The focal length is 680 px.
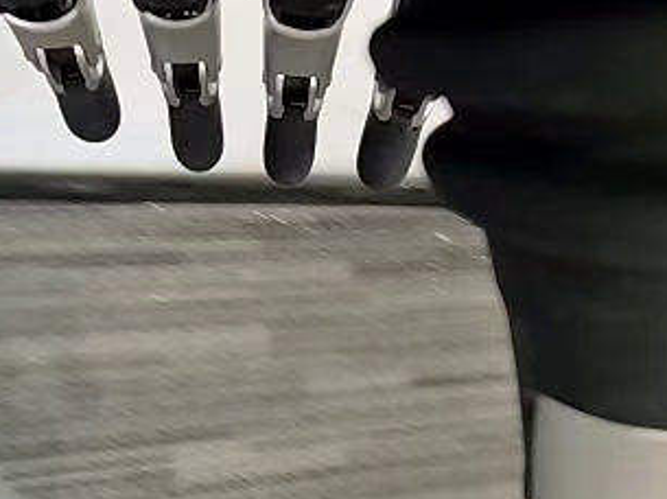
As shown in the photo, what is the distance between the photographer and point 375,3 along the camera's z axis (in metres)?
0.403

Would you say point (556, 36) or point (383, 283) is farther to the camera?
point (383, 283)

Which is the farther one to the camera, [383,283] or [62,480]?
[383,283]

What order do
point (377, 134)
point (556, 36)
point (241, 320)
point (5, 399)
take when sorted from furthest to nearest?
point (241, 320) > point (5, 399) > point (377, 134) > point (556, 36)

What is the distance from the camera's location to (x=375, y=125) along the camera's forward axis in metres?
0.173

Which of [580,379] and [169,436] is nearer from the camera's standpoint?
[580,379]

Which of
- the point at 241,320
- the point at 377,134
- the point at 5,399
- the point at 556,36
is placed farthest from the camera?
the point at 241,320

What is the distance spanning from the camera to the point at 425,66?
67 mm

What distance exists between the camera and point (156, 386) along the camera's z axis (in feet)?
1.923

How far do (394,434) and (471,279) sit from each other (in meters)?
0.191

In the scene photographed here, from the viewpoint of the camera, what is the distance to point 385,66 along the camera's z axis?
0.241 ft

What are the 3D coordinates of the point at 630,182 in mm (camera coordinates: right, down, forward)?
(22, -5, 57)

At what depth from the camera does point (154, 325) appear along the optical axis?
1.973 feet

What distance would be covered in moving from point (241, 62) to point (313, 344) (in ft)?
0.997

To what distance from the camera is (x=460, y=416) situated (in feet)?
2.303

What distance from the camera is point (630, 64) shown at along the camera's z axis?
5.3 cm

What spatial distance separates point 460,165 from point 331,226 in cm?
63.8

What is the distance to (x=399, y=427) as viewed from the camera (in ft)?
2.201

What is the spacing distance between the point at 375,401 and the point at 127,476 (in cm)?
24.8

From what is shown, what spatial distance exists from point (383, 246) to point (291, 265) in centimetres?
10.5

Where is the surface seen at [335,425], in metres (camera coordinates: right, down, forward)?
(0.002, 0.168, 0.645)

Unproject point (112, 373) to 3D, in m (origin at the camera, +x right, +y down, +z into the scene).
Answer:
(-0.193, 0.107, 0.573)

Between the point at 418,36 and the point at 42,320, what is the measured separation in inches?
22.16
